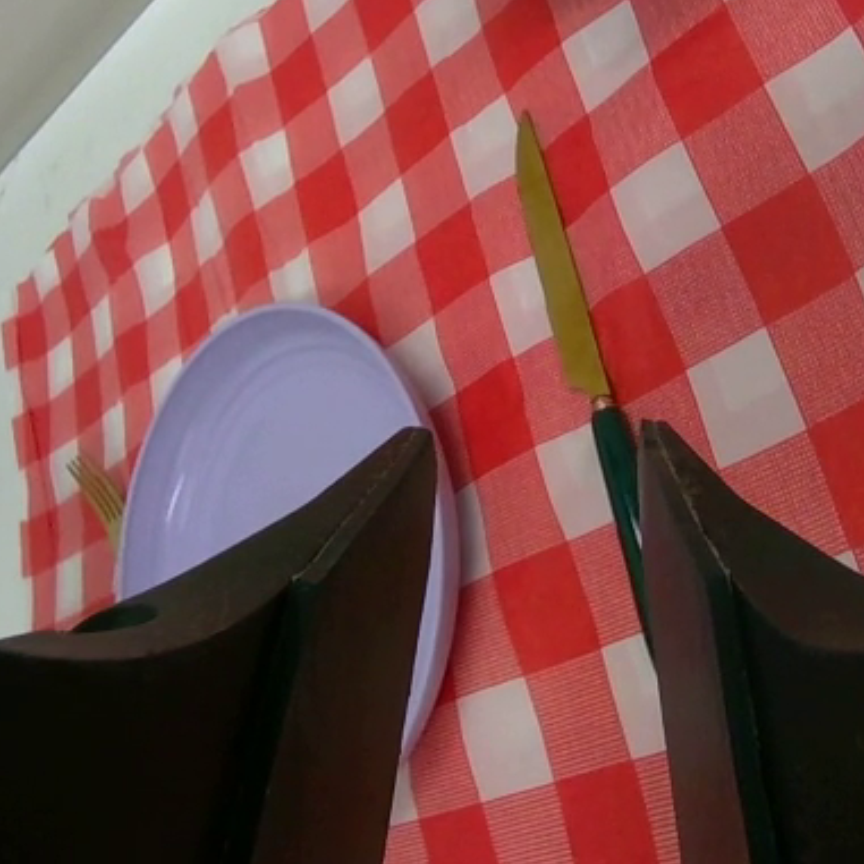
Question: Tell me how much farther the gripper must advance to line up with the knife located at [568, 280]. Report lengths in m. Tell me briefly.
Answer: Looks like 0.118 meters.

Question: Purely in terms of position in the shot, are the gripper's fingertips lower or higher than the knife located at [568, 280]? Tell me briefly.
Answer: In the shot, the gripper's fingertips appear lower than the knife located at [568, 280].

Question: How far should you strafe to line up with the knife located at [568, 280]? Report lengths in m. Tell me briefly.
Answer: Maybe 0.006 meters to the right.

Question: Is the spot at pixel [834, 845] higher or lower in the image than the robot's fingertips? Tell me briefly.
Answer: In the image, the spot at pixel [834, 845] appears lower than the robot's fingertips.

